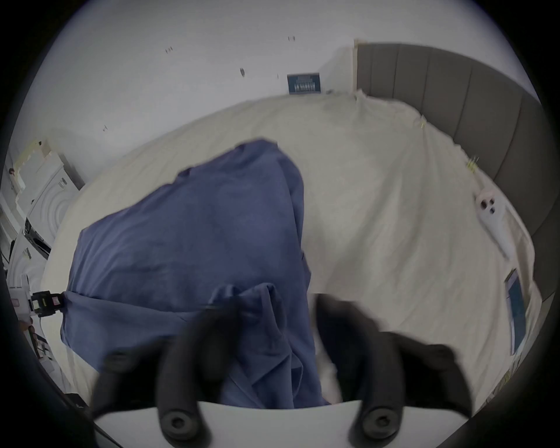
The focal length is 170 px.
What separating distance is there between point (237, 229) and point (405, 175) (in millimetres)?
274

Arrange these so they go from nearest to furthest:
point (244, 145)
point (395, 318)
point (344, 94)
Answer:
point (395, 318), point (244, 145), point (344, 94)

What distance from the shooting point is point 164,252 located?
19.5 cm

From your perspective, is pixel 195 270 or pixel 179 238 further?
pixel 179 238

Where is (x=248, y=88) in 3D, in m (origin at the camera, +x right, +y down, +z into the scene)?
(-0.166, -0.713, 0.669)

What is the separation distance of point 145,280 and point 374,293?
0.952 feet

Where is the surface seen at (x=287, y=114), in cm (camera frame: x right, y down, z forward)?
(2.3, -33.8, 43.7)

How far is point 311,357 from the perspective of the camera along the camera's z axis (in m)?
0.107

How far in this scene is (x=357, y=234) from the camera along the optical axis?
0.597 feet

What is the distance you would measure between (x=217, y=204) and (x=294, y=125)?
0.296m

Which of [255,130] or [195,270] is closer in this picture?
[195,270]

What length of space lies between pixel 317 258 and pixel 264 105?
656mm

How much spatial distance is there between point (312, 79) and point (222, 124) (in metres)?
0.608

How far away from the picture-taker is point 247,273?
0.162 m

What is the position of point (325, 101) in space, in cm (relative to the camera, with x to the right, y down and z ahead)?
(16.8, -45.3, 49.0)

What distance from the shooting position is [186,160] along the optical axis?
0.352m

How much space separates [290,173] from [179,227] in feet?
0.578

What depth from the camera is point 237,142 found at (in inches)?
13.99

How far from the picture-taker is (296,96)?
0.618 metres

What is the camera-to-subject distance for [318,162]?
26.5 centimetres

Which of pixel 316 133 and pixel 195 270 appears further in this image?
pixel 316 133

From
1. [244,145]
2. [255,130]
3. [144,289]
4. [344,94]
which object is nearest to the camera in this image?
[144,289]

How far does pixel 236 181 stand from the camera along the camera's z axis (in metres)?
0.233
